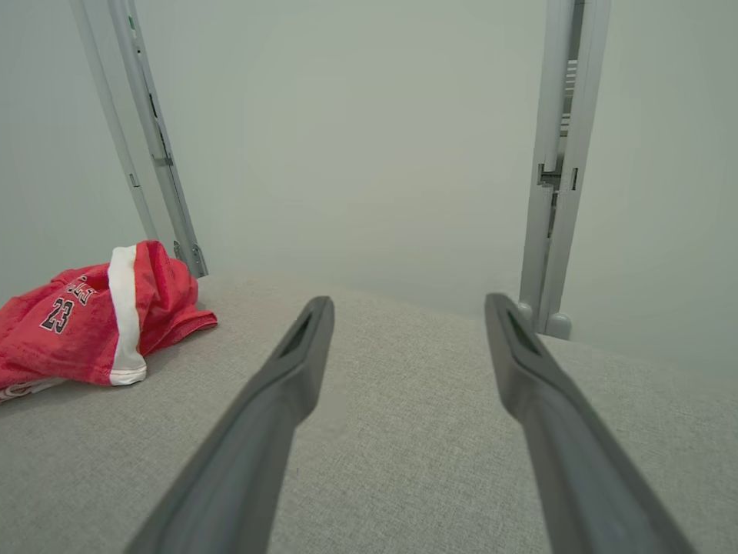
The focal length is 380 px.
Of the garment seen at x=72, y=324 and the surface at x=56, y=264, the lower depth value goes to the garment seen at x=72, y=324.
The camera is separated from the surface at x=503, y=111 by 0.601 m.
Compared with the surface at x=296, y=288, the surface at x=340, y=217 is farther from the lens by 0.307 m.
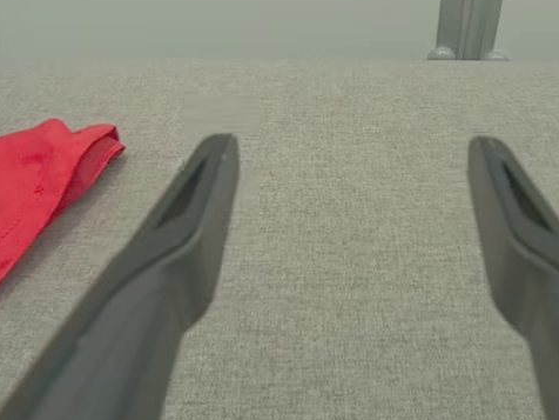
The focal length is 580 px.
Of the surface at x=139, y=154 and the surface at x=34, y=82, the lower depth value goes to the surface at x=139, y=154.
The camera is separated from the surface at x=506, y=117 by 0.346 m.
